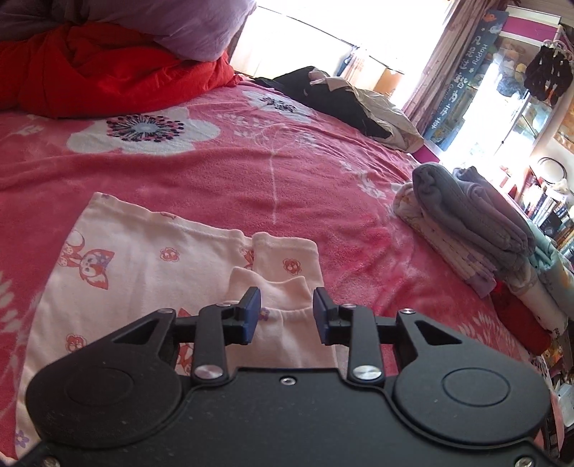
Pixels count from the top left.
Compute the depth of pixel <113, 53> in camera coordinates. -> About 27.9 cm.
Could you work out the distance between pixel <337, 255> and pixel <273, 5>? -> About 330.1 cm.
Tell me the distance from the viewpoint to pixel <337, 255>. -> About 28.6 cm.
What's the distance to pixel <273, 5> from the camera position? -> About 226.2 cm.
